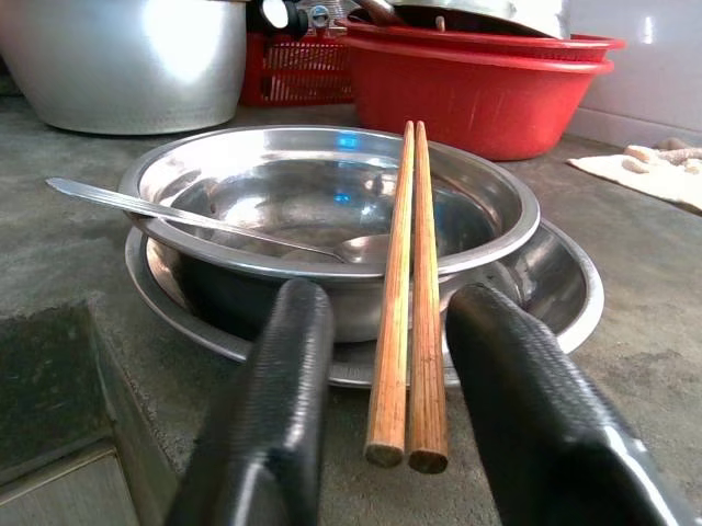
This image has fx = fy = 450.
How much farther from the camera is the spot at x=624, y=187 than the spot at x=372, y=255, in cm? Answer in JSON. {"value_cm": 17.2}
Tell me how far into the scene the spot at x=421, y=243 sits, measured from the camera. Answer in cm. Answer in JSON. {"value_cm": 13.3}
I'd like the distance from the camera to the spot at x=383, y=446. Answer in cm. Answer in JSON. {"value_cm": 7.0}
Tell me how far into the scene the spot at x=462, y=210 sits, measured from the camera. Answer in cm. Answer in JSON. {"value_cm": 20.5}
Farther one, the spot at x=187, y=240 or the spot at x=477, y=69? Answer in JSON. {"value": "spot at x=477, y=69"}
